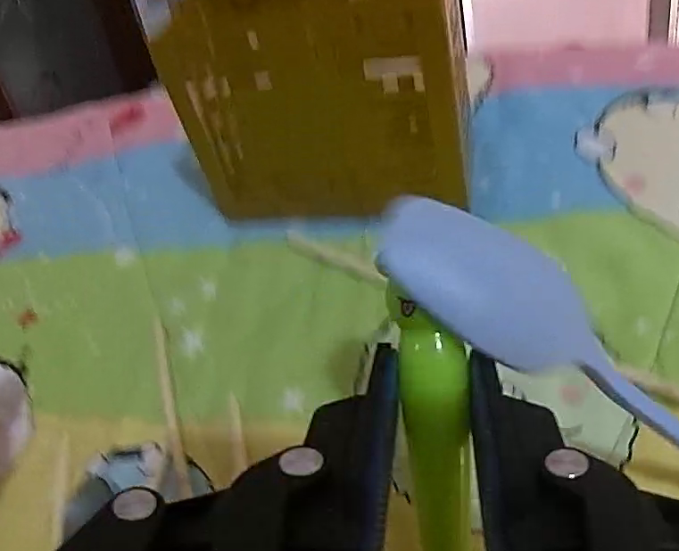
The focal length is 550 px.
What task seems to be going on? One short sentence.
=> The gripper seems to be picking up or moving a green object.
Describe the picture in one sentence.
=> A black gripper holds a shiny green object with a small face on it beside a blue spoon-like utensil, above a colourful cartoon-print cloth with thin sticks and a brown box on it.
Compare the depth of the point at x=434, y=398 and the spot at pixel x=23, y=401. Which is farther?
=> spot at pixel x=23, y=401
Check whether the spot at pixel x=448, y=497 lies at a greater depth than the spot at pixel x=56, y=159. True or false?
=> false
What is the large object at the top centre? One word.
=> Box
